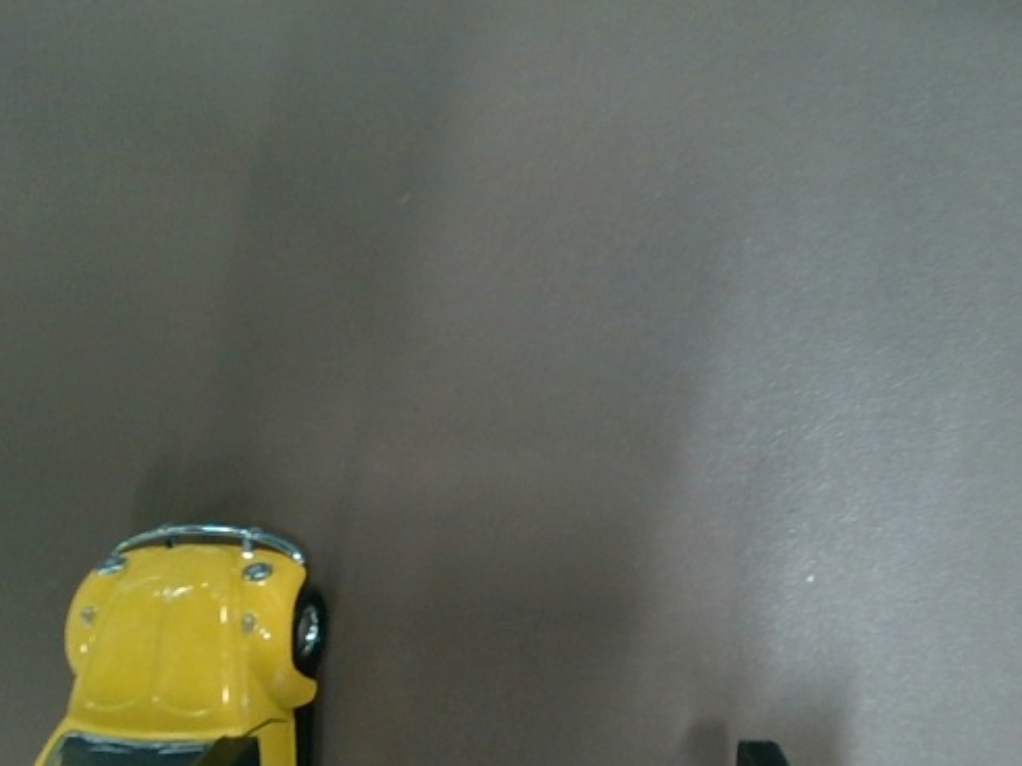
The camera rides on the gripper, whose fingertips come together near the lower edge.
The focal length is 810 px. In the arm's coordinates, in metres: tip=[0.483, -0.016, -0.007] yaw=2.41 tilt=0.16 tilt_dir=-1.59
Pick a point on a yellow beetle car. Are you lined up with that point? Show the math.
Yellow beetle car: pixel (198, 621)
Going straight down, the gripper lands at: (502, 757)
Error right in the image ≈ -0.054 m
Error up in the image ≈ 0.031 m
Image right, in the arm's axes = (cos(yaw), sin(yaw)) = (cos(2.41), sin(2.41)) = (-0.744, 0.668)
Image up, in the arm's axes = (-sin(yaw), cos(yaw)) = (-0.668, -0.744)
Move = error right × image right + error up × image up = -0.054 × (-0.744, 0.668) + 0.031 × (-0.668, -0.744) = (0.019, -0.059) m
New position = tip + move = (0.483, -0.016) + (0.019, -0.059) = (0.502, -0.075) m
Distance to move = √(0.019² + (-0.059)²) = 0.062 m
Lined up (within 0.02 m)? 0.062 ≥ 0.02, so no
